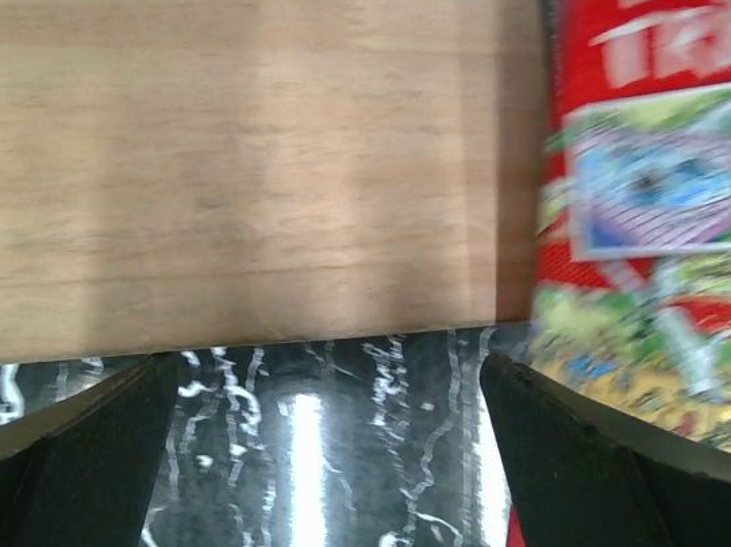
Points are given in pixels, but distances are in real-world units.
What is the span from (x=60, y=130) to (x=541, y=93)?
5.49 inches

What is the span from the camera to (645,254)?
15.4cm

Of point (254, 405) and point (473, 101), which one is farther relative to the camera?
point (254, 405)

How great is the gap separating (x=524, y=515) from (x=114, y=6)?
0.163 m

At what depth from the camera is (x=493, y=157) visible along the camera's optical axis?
0.162 metres

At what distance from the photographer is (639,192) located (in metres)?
0.155

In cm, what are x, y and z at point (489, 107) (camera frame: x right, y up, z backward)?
(3.7, 5.0, -16.2)

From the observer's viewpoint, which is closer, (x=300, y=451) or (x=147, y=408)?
(x=147, y=408)

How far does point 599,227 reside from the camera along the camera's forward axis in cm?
15.8

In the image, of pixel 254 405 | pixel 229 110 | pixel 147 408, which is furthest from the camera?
pixel 254 405

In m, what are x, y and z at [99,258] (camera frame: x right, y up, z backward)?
(-0.068, 0.004, -0.131)

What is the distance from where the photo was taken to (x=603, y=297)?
15.7 centimetres

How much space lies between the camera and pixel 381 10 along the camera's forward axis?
0.155m

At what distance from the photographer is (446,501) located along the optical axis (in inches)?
14.50

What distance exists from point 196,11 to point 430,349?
279 millimetres

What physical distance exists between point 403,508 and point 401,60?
30.5 centimetres

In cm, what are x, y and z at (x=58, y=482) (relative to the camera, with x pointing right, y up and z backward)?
(-4.9, -3.4, -8.1)

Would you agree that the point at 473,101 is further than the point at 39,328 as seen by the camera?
Yes

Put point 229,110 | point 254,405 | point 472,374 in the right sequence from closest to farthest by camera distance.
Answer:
point 229,110
point 254,405
point 472,374

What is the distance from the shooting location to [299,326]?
14.2 centimetres

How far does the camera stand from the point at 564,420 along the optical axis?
0.323 feet

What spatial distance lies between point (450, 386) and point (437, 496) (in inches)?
3.04

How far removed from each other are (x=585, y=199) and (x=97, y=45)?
0.467 ft
